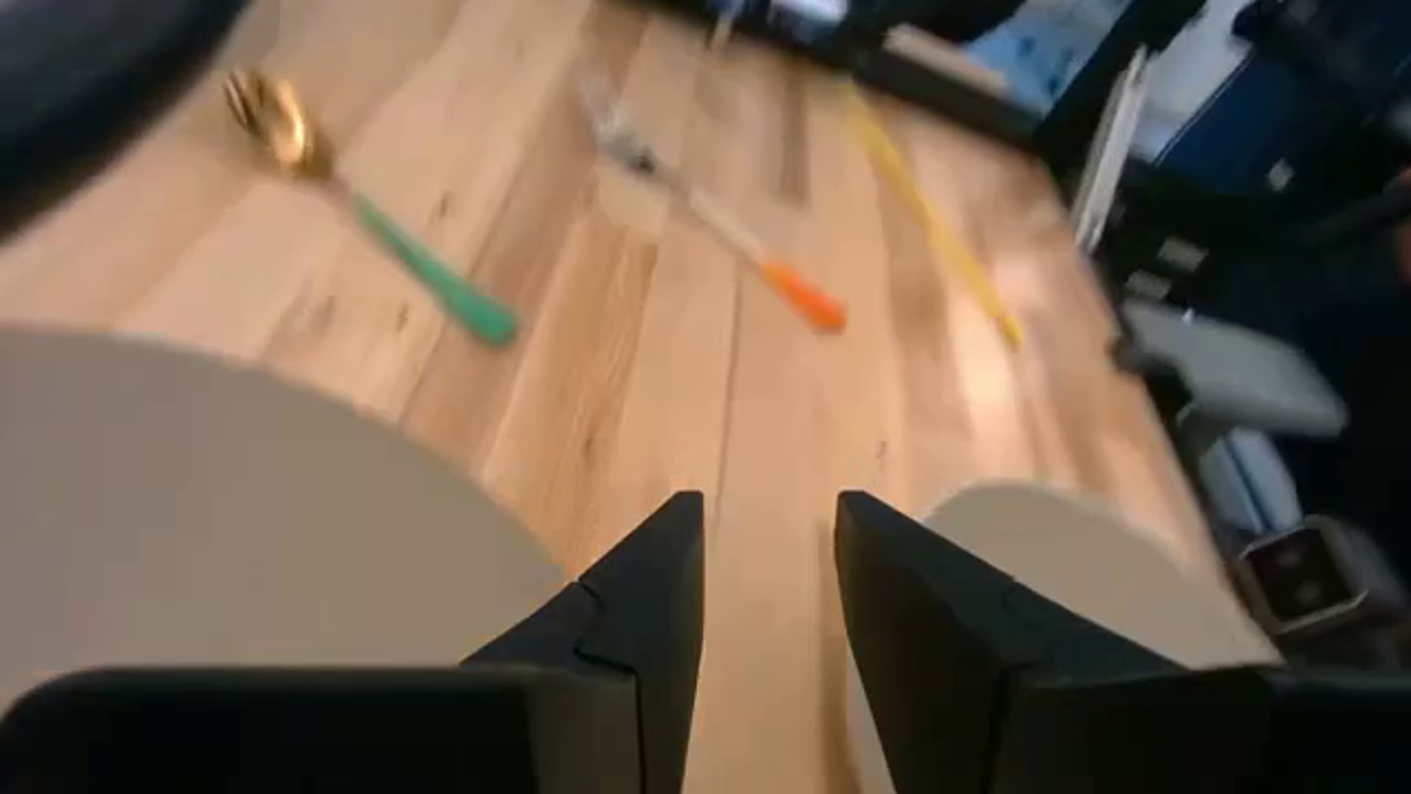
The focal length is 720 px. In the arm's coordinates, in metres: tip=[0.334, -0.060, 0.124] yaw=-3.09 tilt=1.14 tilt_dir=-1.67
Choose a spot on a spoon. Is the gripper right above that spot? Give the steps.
Spoon: at (433, 270)
Where the gripper would land: (601, 787)
Error right in the image ≈ -0.096 m
Error up in the image ≈ 0.192 m
Image right, in the arm's axes = (cos(yaw), sin(yaw)) = (cos(-3.09), sin(-3.09)) = (-0.999, -0.052)
Image up, in the arm's axes = (-sin(yaw), cos(yaw)) = (0.052, -0.999)
Move = error right × image right + error up × image up = -0.096 × (-0.999, -0.052) + 0.192 × (0.052, -0.999) = (0.106, -0.187) m
New position = tip + move = (0.334, -0.060) + (0.106, -0.187) = (0.440, -0.247) m
Length of the move = √(0.106² + (-0.187)²) = 0.215 m
Lined up (within 0.02 m)? 0.215 ≥ 0.02, so no
